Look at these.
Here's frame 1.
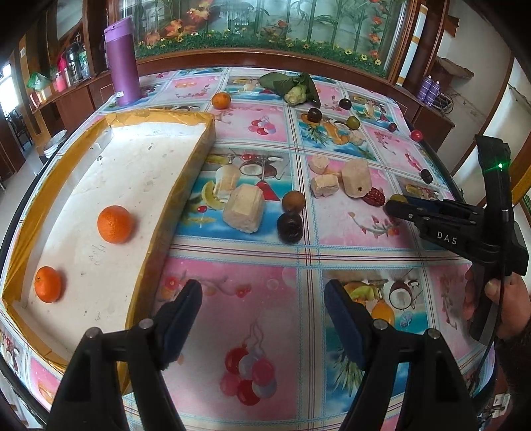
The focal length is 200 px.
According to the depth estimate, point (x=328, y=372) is 120mm from the camera.
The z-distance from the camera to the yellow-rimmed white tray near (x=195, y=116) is 217mm.
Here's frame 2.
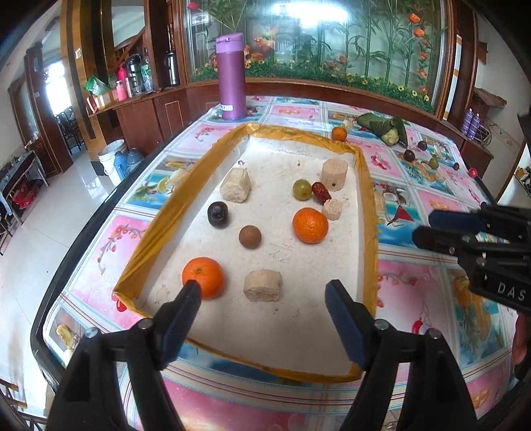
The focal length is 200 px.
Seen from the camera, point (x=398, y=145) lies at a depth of 376mm.
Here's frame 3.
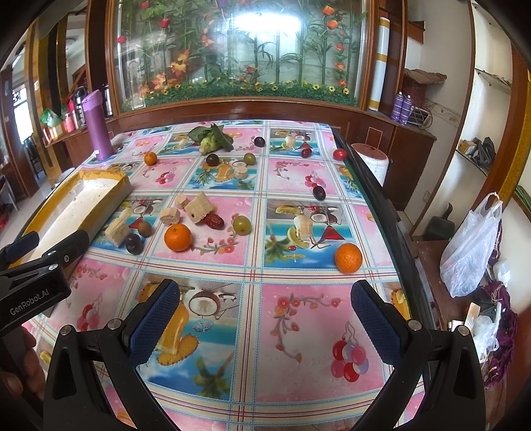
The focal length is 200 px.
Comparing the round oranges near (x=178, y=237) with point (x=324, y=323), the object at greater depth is the round oranges near (x=178, y=237).
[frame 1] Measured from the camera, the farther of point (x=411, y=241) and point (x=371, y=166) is point (x=371, y=166).
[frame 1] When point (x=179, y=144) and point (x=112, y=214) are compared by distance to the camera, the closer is point (x=112, y=214).
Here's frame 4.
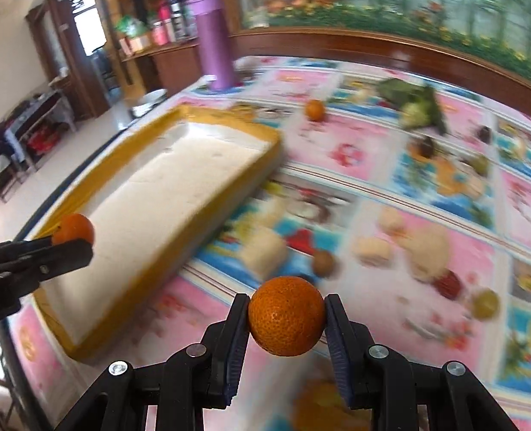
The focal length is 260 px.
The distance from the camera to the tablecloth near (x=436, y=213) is 217mm.
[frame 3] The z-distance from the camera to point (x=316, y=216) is 297mm.
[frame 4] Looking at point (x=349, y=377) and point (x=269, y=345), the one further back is point (x=269, y=345).
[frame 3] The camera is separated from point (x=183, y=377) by 134mm.
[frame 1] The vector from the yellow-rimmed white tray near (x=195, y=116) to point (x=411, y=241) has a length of 303mm.
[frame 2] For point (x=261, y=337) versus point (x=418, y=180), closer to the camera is point (x=261, y=337).
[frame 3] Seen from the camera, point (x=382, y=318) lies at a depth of 69mm.
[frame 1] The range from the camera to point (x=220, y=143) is 245mm.
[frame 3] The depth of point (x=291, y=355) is 157mm.
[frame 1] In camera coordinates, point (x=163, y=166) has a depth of 212mm.
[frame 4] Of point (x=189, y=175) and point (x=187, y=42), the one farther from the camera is point (x=187, y=42).
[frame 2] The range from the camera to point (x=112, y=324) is 137mm.
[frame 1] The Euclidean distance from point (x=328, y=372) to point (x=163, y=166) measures 262mm.
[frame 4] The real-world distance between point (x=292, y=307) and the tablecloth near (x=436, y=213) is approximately 200mm.
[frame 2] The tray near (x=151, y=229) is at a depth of 158mm.
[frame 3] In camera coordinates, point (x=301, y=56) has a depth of 985mm.
